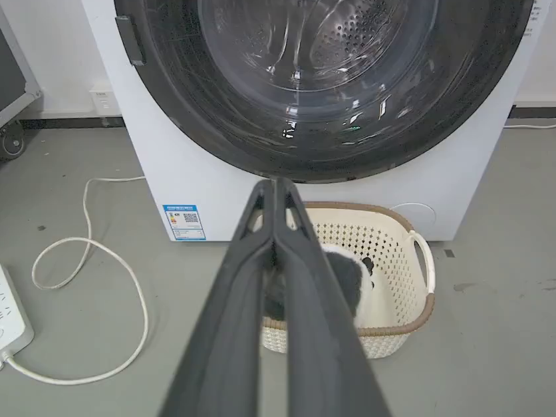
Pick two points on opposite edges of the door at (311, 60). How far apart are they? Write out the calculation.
Real span ≈ 47.7 cm
Endpoints: (130, 60), (511, 60)
Span in pixels = 511 - 130 = 381 px
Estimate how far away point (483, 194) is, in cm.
82.7
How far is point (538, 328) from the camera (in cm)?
55.7
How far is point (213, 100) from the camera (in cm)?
47.0
